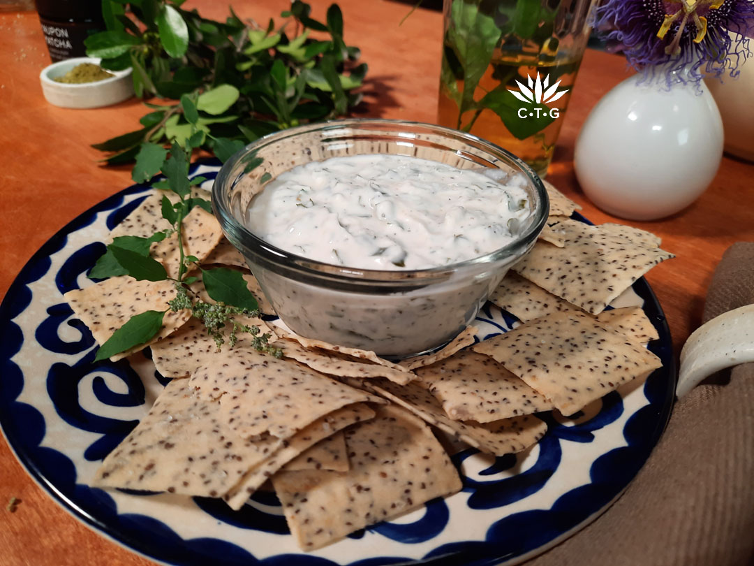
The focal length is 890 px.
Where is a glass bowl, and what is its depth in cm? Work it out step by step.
Location: (361, 291)
Opposite edges: (214, 207), (506, 270)
Apparent size = √((506 - 214)² + (270 - 207)²) = 299 px
Physical size ≈ 11.6 cm
Depth = focal length × physical size / apparent size = 890 × 11.6 / 299 = 34.5 cm
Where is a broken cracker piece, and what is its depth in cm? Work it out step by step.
Location: (570, 358)
Opposite edges: (472, 347), (659, 367)
Apparent size = √((659 - 472)² + (367 - 347)²) = 188 px
Physical size ≈ 7.0 cm
Depth = focal length × physical size / apparent size = 890 × 7.0 / 188 = 33.1 cm
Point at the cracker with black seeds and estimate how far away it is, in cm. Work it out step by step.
Location: (271, 393)
Opposite edges: (190, 383), (382, 402)
Apparent size = √((382 - 190)² + (402 - 383)²) = 193 px
Physical size ≈ 6.6 cm
Depth = focal length × physical size / apparent size = 890 × 6.6 / 193 = 30.4 cm
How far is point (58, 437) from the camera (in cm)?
29.8
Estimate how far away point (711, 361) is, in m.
0.320
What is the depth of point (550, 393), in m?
0.315
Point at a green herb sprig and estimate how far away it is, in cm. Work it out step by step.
Location: (152, 270)
Opposite edges: (148, 144), (218, 346)
Apparent size = √((218 - 148)² + (346 - 144)²) = 214 px
Physical size ≈ 8.2 cm
Depth = focal length × physical size / apparent size = 890 × 8.2 / 214 = 34.1 cm
